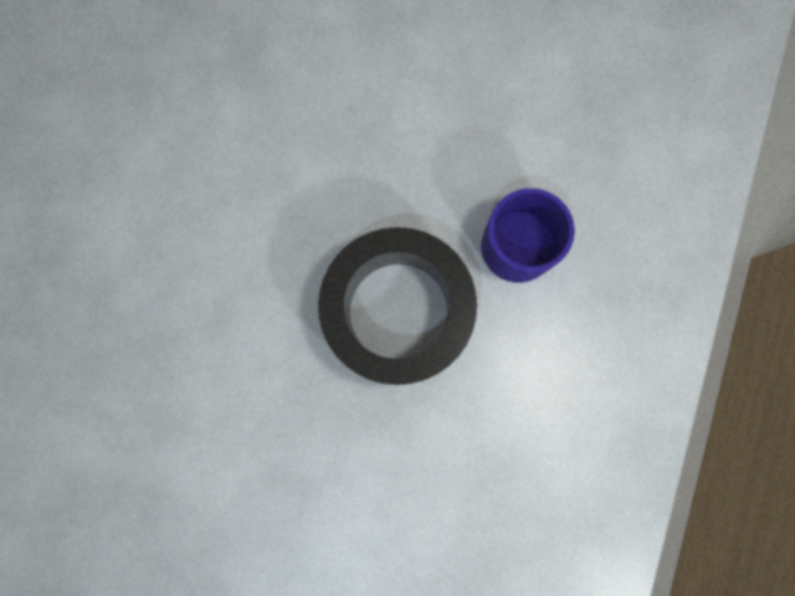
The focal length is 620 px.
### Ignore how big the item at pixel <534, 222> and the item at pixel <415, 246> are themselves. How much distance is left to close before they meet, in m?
0.021 meters

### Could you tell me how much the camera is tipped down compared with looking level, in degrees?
82 degrees

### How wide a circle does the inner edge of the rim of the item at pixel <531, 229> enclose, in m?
0.053 meters

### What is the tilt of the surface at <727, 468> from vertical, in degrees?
0 degrees

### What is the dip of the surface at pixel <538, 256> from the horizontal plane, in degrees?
0 degrees

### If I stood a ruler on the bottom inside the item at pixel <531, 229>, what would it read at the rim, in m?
0.048 meters

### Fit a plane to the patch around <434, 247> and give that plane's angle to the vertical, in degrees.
90 degrees

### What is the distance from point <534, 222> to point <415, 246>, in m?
0.105 meters

